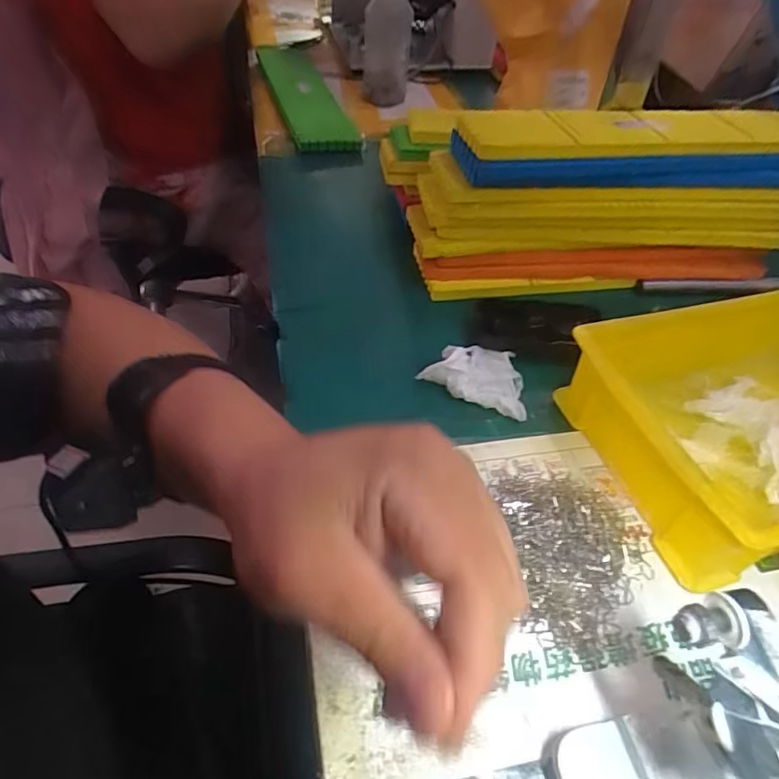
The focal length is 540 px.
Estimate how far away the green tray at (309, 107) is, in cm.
80.2
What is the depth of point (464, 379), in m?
0.416
